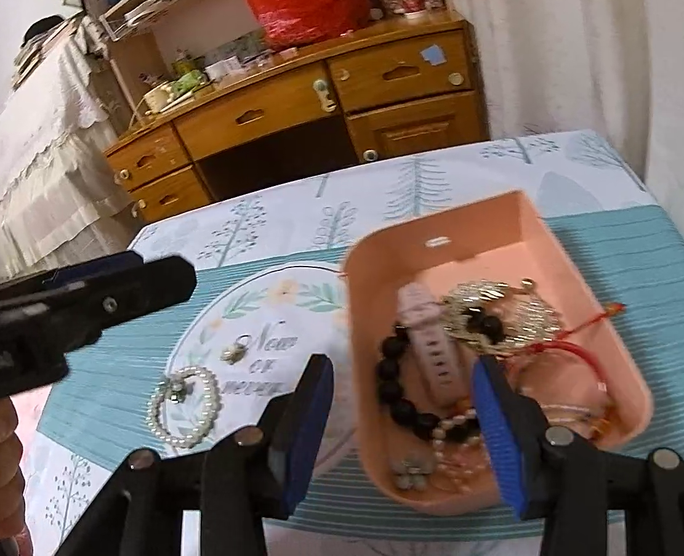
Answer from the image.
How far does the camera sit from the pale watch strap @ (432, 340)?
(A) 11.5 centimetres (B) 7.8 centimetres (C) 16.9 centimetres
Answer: C
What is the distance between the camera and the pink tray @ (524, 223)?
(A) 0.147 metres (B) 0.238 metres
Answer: B
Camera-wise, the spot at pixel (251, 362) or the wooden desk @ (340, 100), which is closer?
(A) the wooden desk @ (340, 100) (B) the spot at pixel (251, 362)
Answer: B
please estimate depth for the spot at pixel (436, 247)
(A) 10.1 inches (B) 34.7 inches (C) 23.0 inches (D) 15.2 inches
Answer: A
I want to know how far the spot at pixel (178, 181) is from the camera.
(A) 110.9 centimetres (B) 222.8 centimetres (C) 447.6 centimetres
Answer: A
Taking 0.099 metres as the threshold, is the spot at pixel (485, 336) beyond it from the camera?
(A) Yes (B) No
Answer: A
